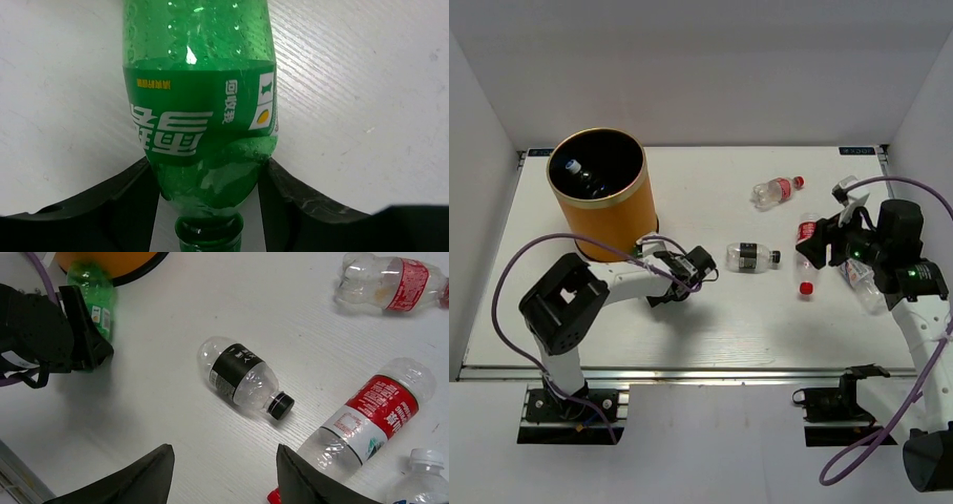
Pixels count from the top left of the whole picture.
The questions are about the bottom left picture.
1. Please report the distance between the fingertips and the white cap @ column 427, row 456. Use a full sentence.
The white cap @ column 427, row 456 sits 25.8 cm from the gripper's fingertips.
